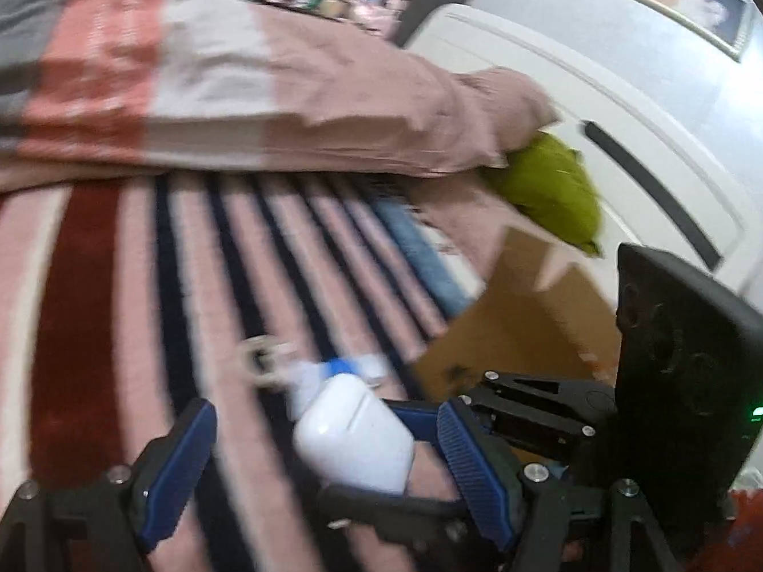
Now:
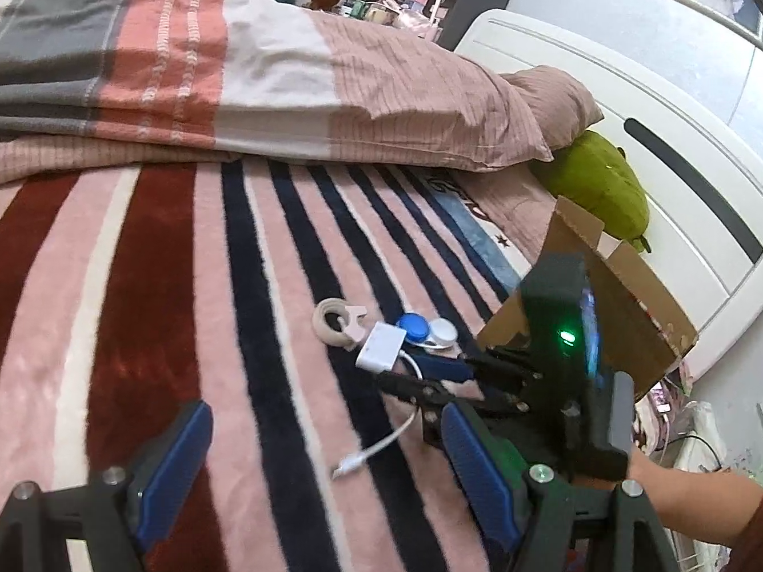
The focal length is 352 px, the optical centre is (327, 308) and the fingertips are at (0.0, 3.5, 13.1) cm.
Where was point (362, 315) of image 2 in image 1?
[290, 352]
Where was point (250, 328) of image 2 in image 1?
[174, 374]
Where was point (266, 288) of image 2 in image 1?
[192, 325]
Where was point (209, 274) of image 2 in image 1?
[133, 313]
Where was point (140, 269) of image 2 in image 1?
[66, 311]
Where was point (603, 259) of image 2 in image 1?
[544, 293]
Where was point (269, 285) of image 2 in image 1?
[196, 322]
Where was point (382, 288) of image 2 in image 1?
[313, 317]
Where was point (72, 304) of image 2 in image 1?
[1, 355]
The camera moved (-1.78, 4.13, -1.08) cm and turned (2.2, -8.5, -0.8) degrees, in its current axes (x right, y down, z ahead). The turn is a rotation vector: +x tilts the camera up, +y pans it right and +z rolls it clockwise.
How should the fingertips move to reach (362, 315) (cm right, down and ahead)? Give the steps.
In image 1: (290, 352)
Lens distortion: small
Corrected for the turn = (290, 352) rotated by (-2.2, 8.5, 0.8) degrees = (342, 365)
Shift in y = 365 - 315 = 50 px
Pixels from centre = 365 - 308 = 57 px
Depth = (focal length * move down - pixels from centre * move ahead) / shift = (352 * 4.13 - 57 * (-1.08)) / 50 = (1453.76 - (-61.56)) / 50 = 1515.32 / 50 = 30.3 cm
Right of the camera = (x - centre x) * depth / focal length = (362 - 327) * 30.3 / 352 = 3.0 cm
Down from the camera = (y - centre y) * depth / focal length = (315 - 308) * 30.3 / 352 = 0.6 cm
Offset = (right, down, depth) - fingertips = (3.0, 0.6, 30.3) - (0.0, 3.5, 13.1) = (3.0, -2.9, 17.2) cm
Between the fingers? no
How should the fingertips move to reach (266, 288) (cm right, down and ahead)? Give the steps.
In image 1: (192, 325)
Lens distortion: small
Corrected for the turn = (192, 325) rotated by (-2.2, 8.5, 0.8) degrees = (249, 336)
Shift in y = 336 - 288 = 48 px
Pixels from centre = 336 - 308 = 28 px
Depth = (focal length * move down - pixels from centre * move ahead) / shift = (352 * 4.13 - 28 * (-1.08)) / 48 = (1453.76 - (-30.24)) / 48 = 1484 / 48 = 30.9 cm
Right of the camera = (x - centre x) * depth / focal length = (266 - 327) * 30.9 / 352 = -5.4 cm
Down from the camera = (y - centre y) * depth / focal length = (288 - 308) * 30.9 / 352 = -1.8 cm
Offset = (right, down, depth) - fingertips = (-5.4, -1.8, 30.9) - (0.0, 3.5, 13.1) = (-5.4, -5.3, 17.8) cm
Between the fingers? no
